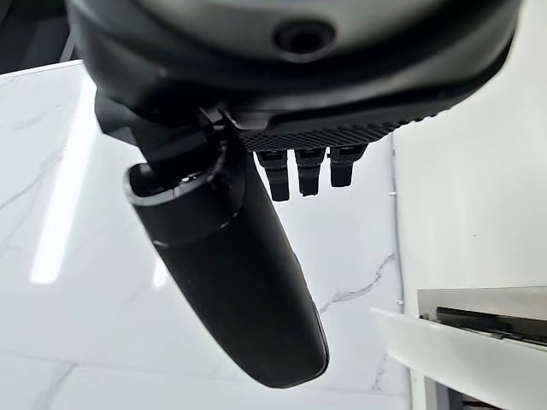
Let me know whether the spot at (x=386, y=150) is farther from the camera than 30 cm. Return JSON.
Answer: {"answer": true}
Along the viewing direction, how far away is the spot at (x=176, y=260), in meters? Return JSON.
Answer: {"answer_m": 0.066}
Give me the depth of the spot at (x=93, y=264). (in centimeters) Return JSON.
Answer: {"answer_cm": 61.5}
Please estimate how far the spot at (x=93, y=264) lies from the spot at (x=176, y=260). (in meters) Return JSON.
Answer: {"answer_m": 0.690}
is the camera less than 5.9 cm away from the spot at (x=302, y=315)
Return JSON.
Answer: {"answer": false}
